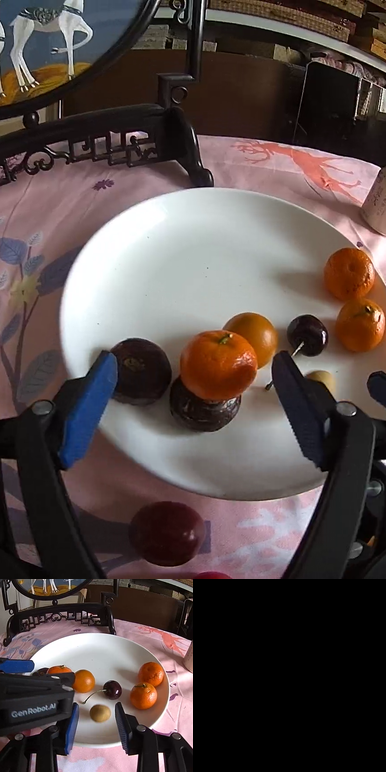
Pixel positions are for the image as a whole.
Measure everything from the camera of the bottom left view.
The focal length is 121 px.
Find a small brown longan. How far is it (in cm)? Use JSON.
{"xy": [100, 713], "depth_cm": 14.7}
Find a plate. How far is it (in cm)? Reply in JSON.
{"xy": [99, 649], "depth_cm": 28.0}
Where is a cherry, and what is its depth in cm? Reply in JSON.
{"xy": [112, 689], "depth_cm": 17.3}
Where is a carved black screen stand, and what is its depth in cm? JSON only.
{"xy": [60, 618], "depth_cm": 36.7}
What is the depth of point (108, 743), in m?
0.114
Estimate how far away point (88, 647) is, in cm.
28.0
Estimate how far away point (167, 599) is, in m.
0.702
